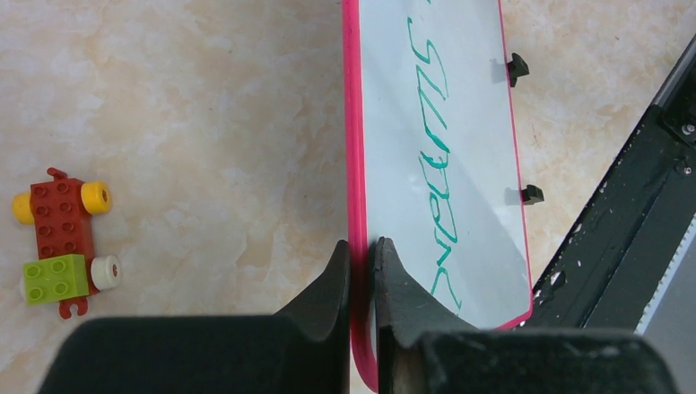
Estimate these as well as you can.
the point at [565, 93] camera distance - 45.3 cm
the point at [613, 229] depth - 42.9 cm
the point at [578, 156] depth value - 44.1 cm
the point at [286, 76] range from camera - 39.8 cm
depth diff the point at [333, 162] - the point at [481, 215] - 12.2 cm
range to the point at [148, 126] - 36.7 cm
